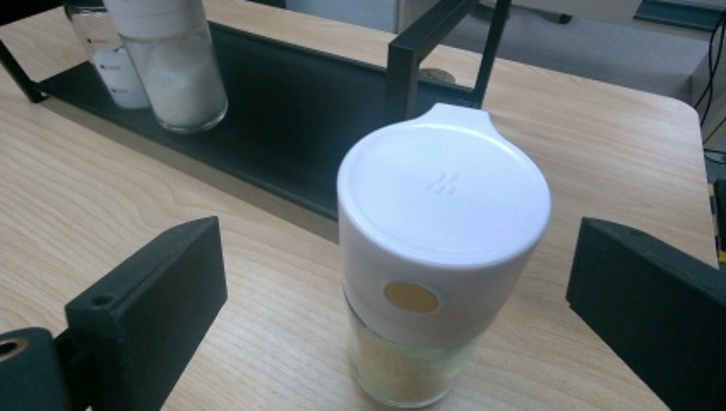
- What distance separates the surface at column 593, row 52 from the camera?
- 205.4 cm
- Check if the surface at column 512, row 98 is closer to camera than the surface at column 196, row 29. Yes or no?
- No
- how far away is the surface at column 644, row 158 from the camera in this shot
- 32.4 cm
- Camera-to-surface at column 516, row 71 range?
- 43.6 cm
- nearer the camera? the surface at column 298, row 317 or the surface at column 252, row 67
- The surface at column 298, row 317
